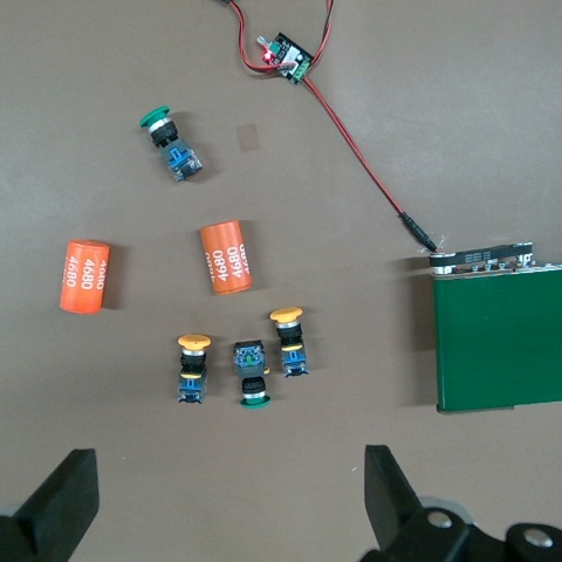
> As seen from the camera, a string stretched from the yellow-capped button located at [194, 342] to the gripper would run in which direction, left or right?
right
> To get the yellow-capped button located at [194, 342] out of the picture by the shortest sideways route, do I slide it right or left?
left
